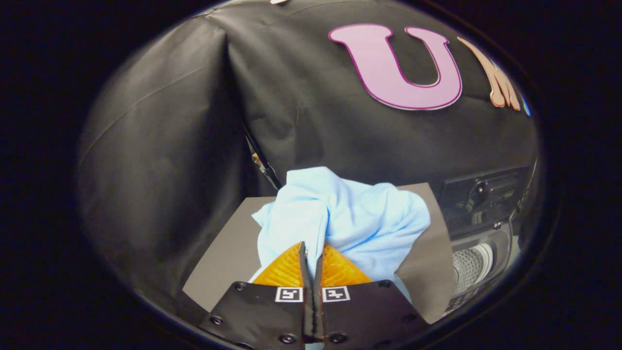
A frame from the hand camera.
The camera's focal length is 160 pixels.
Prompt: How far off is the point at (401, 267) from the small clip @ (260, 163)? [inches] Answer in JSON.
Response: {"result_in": 17.1}

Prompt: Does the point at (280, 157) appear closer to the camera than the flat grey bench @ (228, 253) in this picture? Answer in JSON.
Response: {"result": false}

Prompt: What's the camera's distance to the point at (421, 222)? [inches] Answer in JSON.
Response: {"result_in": 5.2}

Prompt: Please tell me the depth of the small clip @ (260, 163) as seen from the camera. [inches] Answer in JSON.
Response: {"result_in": 17.4}

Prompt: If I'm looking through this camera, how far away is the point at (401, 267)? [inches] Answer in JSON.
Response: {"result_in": 4.5}

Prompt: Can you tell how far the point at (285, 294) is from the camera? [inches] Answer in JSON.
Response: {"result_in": 2.2}

